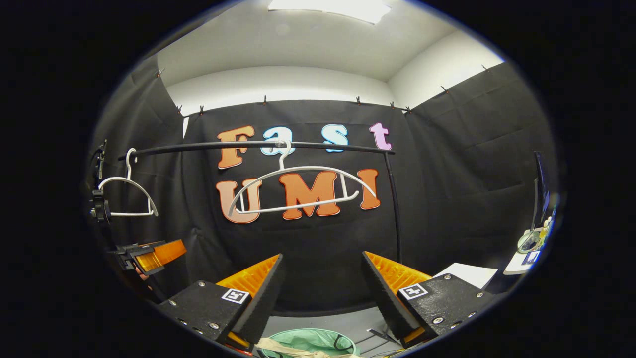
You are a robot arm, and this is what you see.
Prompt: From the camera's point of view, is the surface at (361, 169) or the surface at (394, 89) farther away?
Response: surface at (394, 89)

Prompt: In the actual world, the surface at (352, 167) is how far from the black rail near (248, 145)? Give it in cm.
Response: 92.5

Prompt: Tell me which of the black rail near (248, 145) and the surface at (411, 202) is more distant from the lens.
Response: surface at (411, 202)

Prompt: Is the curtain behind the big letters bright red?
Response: No, it's black

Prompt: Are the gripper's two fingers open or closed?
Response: Open

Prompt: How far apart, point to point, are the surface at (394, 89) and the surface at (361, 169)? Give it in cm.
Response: 206.2

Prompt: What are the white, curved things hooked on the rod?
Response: Clothes hangers

